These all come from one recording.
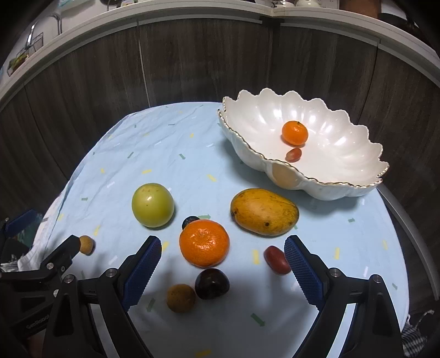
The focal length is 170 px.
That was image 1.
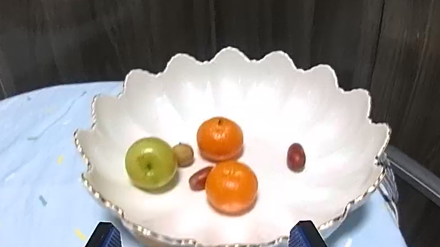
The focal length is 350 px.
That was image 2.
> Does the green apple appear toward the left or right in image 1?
left
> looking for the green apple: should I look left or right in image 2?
left
